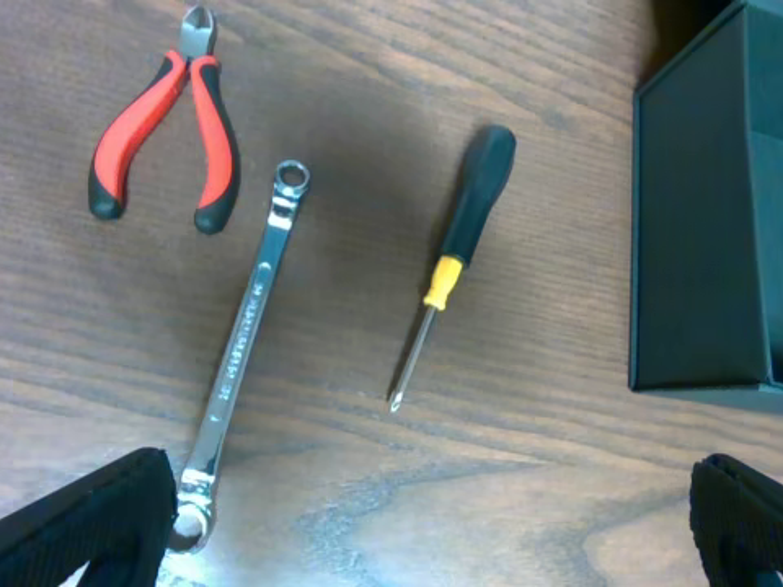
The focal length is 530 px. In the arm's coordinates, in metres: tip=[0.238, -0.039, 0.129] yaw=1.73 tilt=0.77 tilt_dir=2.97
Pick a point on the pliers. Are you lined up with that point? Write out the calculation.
Pliers: at (134, 123)
Spot straight below the gripper: (332, 453)
Gap right in the picture: about -0.093 m
Gap up in the picture: about 0.134 m
Picture right, in the arm's axes = (cos(yaw), sin(yaw)) = (cos(1.73), sin(1.73)) = (-0.159, 0.987)
Picture up, in the arm's axes = (-sin(yaw), cos(yaw)) = (-0.987, -0.159)
Move = gap right * picture right + gap up * picture up = -0.093 * (-0.159, 0.987) + 0.134 * (-0.987, -0.159) = (-0.117, -0.113) m
Target = tip + move = (0.238, -0.039) + (-0.117, -0.113) = (0.121, -0.152) m
Distance to move = sqrt((-0.117)^2 + (-0.113)^2) = 0.163 m
Lined up (within 0.02 m)? 0.163 >= 0.02, so no
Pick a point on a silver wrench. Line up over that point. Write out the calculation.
Silver wrench: at (196, 489)
Spot straight below the gripper: (332, 453)
Gap right in the picture: about -0.052 m
Gap up in the picture: about -0.013 m
Picture right, in the arm's axes = (cos(yaw), sin(yaw)) = (cos(1.73), sin(1.73)) = (-0.159, 0.987)
Picture up, in the arm's axes = (-sin(yaw), cos(yaw)) = (-0.987, -0.159)
Move = gap right * picture right + gap up * picture up = -0.052 * (-0.159, 0.987) + (-0.013) * (-0.987, -0.159) = (0.021, -0.049) m
Target = tip + move = (0.238, -0.039) + (0.021, -0.049) = (0.259, -0.088) m
Distance to move = sqrt(0.021^2 + (-0.049)^2) = 0.053 m
Lined up already (within 0.02 m)? 0.053 >= 0.02, so no
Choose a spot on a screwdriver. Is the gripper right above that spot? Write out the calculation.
Screwdriver: at (490, 152)
Spot straight below the gripper: (332, 453)
Gap right in the picture: about 0.066 m
Gap up in the picture: about 0.143 m
Picture right, in the arm's axes = (cos(yaw), sin(yaw)) = (cos(1.73), sin(1.73)) = (-0.159, 0.987)
Picture up, in the arm's axes = (-sin(yaw), cos(yaw)) = (-0.987, -0.159)
Move = gap right * picture right + gap up * picture up = 0.066 * (-0.159, 0.987) + 0.143 * (-0.987, -0.159) = (-0.152, 0.042) m
Target = tip + move = (0.238, -0.039) + (-0.152, 0.042) = (0.086, 0.003) m
Distance to move = sqrt((-0.152)^2 + 0.042^2) = 0.158 m
Lined up (within 0.02 m)? 0.158 >= 0.02, so no
